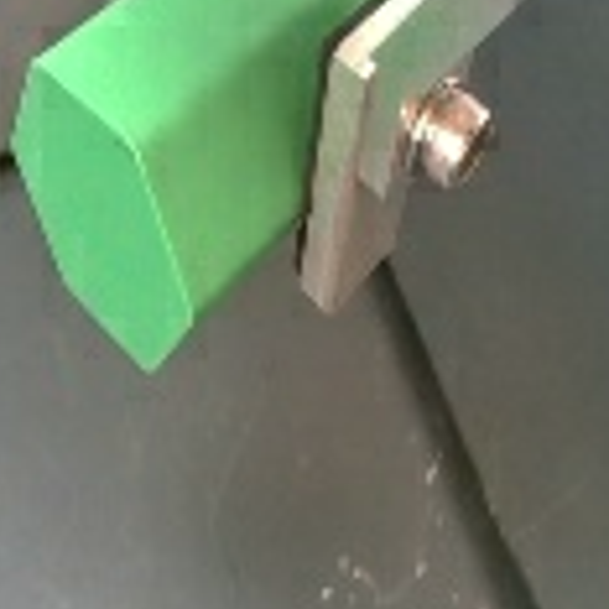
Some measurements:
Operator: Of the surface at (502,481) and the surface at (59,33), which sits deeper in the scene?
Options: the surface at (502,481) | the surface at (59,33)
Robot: the surface at (59,33)
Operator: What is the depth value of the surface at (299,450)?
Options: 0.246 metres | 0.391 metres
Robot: 0.246 metres
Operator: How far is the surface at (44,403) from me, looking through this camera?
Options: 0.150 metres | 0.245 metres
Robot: 0.245 metres
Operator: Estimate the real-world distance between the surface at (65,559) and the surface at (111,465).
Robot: 0.026 metres
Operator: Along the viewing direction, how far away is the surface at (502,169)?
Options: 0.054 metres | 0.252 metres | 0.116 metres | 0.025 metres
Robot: 0.252 metres
